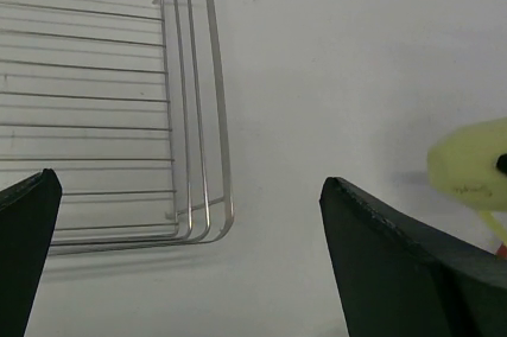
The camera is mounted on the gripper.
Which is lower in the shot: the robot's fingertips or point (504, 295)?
point (504, 295)
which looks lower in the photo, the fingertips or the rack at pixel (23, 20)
the fingertips
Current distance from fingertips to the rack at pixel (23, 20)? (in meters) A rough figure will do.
0.37 m
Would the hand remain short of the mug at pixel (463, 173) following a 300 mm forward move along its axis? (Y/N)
N
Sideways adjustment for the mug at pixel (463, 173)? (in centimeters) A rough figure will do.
22 cm to the right
